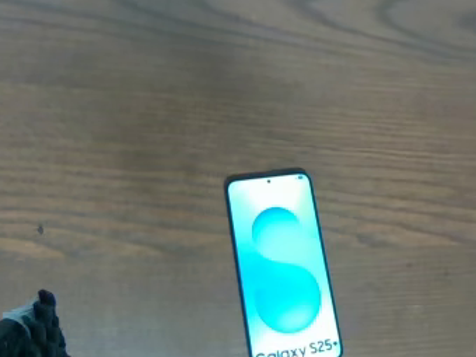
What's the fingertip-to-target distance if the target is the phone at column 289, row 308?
It measures 276 mm.

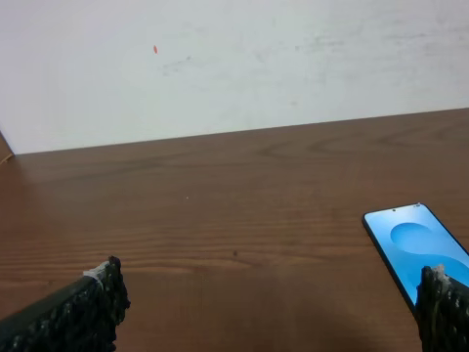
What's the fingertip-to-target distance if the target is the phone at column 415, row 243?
It measures 257 mm.

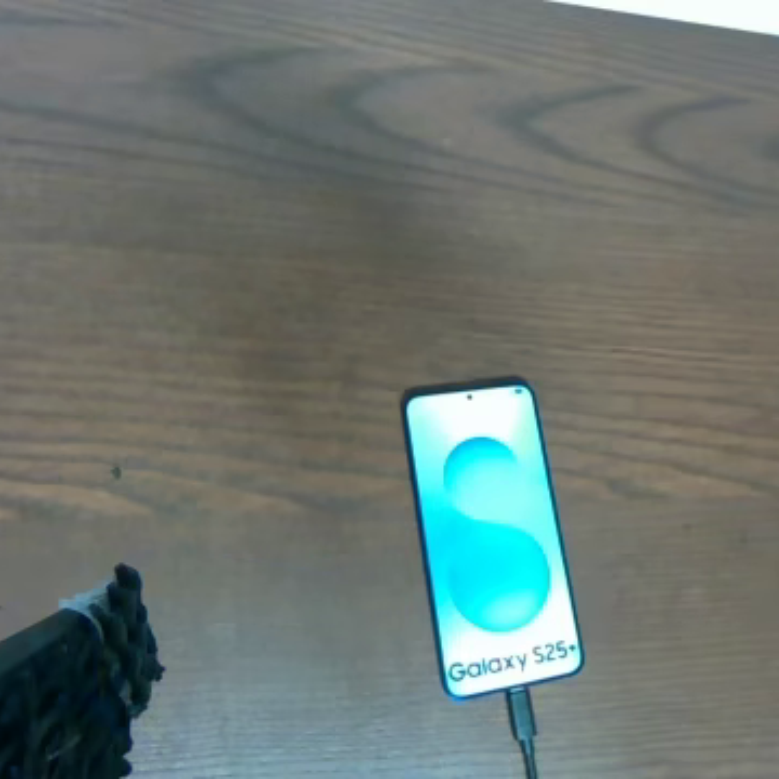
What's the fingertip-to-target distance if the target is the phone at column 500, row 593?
It measures 276 mm.

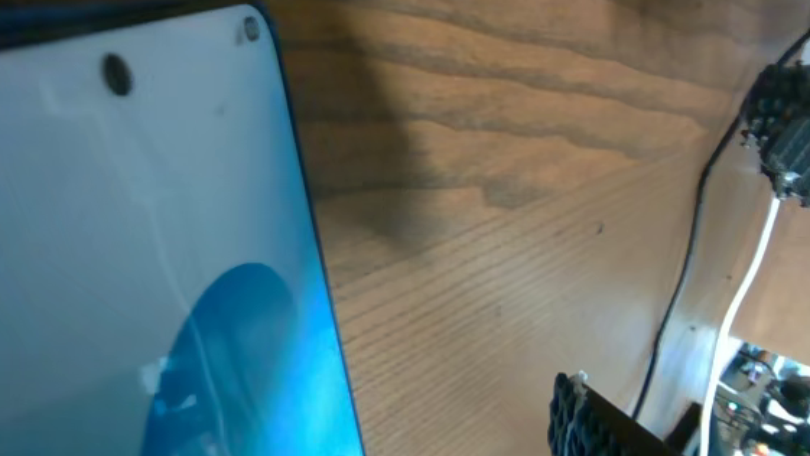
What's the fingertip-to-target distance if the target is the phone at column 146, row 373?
It measures 48 mm.

